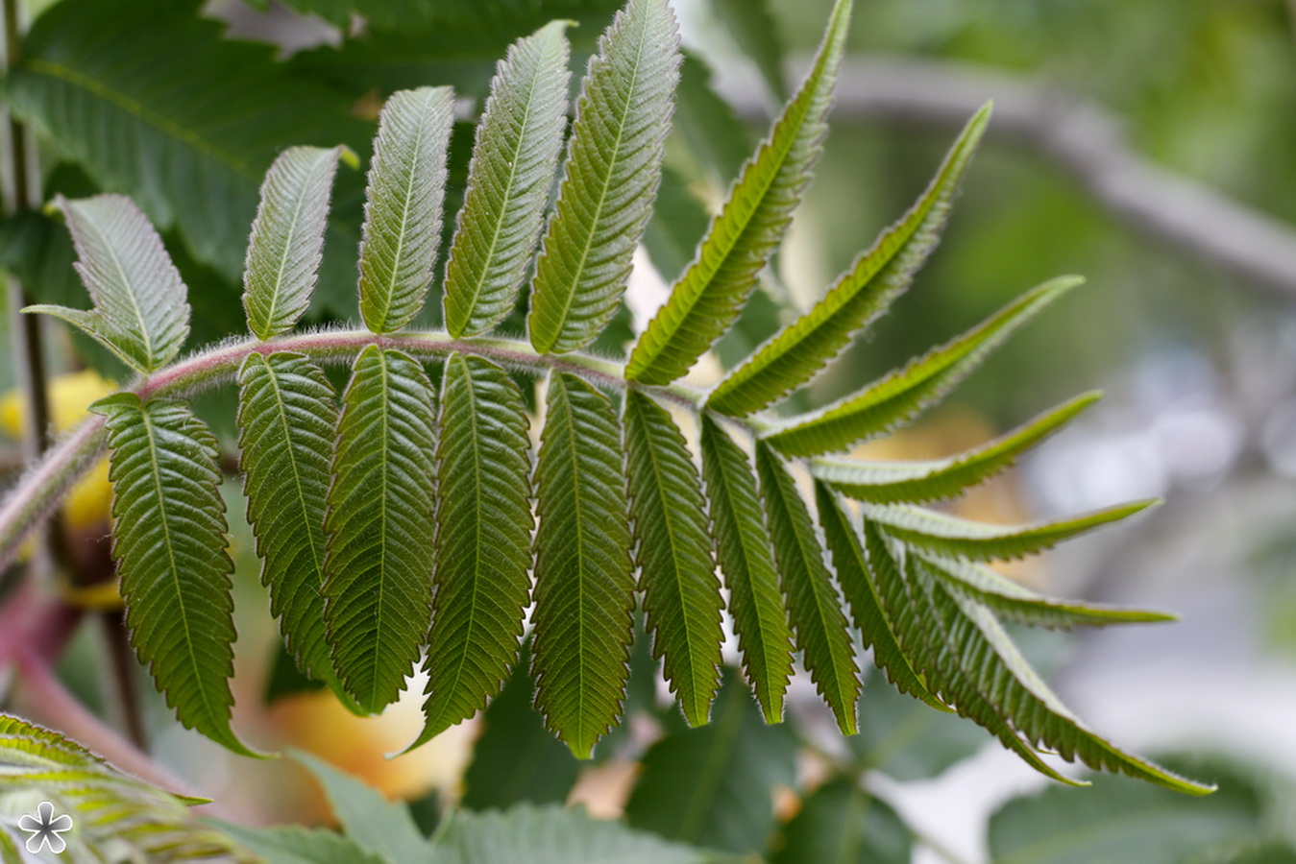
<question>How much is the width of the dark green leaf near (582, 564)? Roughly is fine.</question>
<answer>Around 2 centimeters, I'd say.</answer>
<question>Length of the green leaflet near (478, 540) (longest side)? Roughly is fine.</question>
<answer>Maybe 7 centimeters.</answer>
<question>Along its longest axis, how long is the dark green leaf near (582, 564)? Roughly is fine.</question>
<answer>Maybe 7 centimeters.</answer>
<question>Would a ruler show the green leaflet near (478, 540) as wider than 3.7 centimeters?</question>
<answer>no</answer>
